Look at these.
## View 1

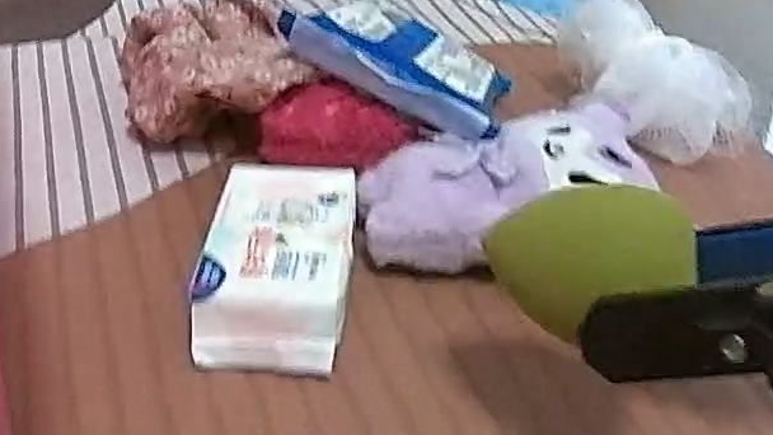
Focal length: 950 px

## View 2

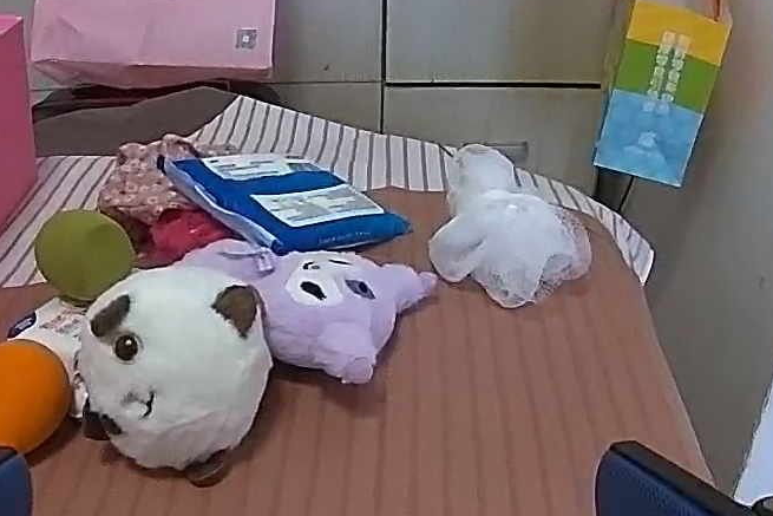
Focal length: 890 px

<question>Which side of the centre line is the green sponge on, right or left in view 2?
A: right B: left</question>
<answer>B</answer>
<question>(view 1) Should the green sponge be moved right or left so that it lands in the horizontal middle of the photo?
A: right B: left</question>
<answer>B</answer>
